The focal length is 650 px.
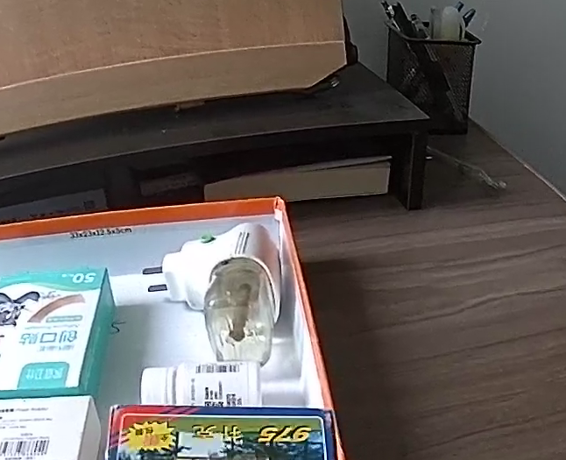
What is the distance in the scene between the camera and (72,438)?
0.273m

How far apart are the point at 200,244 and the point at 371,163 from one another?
181 mm

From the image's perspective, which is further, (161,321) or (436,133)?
(436,133)

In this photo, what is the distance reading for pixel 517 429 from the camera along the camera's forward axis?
0.315 metres

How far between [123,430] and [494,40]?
67.0 cm

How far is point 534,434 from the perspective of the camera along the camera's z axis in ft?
1.024

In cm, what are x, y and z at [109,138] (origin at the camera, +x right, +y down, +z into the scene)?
(-11.7, -6.7, 44.0)

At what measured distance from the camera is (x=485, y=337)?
0.376 m

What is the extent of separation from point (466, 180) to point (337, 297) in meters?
0.204

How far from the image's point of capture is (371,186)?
508mm

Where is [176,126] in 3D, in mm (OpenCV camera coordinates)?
(-72, -74, 452)

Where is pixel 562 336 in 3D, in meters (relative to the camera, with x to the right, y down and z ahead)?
(0.176, 0.058, 0.379)

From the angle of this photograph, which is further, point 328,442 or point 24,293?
point 24,293

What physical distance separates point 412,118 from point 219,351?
0.759 ft

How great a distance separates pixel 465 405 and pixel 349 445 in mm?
71

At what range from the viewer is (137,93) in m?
0.456

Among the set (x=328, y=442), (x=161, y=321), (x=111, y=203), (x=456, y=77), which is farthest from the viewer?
(x=456, y=77)

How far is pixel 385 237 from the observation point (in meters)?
0.469

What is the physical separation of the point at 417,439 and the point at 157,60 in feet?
1.017

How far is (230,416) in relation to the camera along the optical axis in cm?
14.8

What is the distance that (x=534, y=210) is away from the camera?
510 mm

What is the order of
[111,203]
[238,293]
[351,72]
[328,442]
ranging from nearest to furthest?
[328,442], [238,293], [111,203], [351,72]
